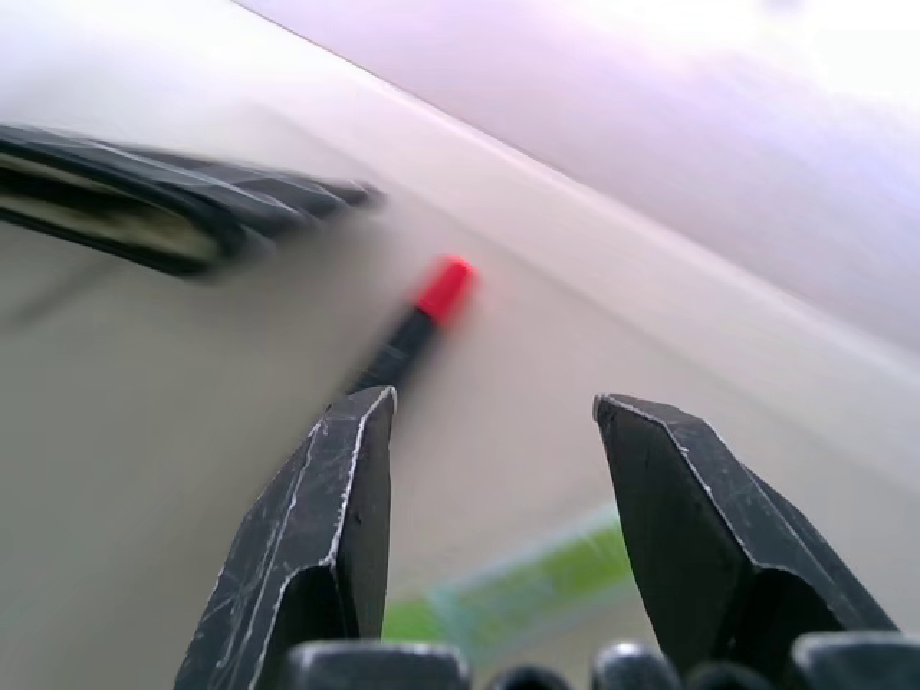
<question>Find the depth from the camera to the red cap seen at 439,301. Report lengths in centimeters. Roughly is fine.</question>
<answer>21</answer>
